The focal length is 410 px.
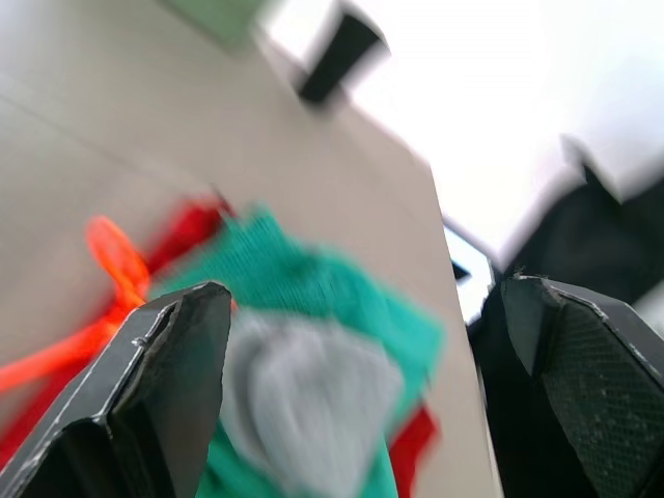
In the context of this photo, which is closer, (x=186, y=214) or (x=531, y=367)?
(x=531, y=367)

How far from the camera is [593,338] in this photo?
70 millimetres

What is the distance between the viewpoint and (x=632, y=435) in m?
0.06

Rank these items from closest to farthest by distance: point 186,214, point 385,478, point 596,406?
1. point 596,406
2. point 385,478
3. point 186,214

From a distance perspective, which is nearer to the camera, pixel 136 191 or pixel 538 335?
pixel 538 335

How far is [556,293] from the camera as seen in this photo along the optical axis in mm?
80

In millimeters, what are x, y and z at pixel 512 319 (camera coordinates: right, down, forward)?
(42, 16, 95)

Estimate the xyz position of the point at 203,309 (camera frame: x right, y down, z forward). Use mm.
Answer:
(-26, 12, 82)

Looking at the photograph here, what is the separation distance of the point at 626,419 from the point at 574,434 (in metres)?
0.01

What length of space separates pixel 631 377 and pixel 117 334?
82 millimetres

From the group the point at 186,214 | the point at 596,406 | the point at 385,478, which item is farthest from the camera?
the point at 186,214

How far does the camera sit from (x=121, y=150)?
0.26m

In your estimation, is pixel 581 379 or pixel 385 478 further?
pixel 385 478

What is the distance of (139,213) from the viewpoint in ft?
0.79

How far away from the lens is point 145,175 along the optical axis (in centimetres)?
26.2

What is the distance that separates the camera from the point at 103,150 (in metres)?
0.26

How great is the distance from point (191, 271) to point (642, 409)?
20.1 cm

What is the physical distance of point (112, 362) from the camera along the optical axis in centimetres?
6.2

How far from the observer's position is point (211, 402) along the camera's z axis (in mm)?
85

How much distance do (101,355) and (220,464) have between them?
111 millimetres

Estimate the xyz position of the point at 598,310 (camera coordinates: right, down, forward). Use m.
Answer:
(0.046, 0.011, 0.070)

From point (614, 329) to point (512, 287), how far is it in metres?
0.03
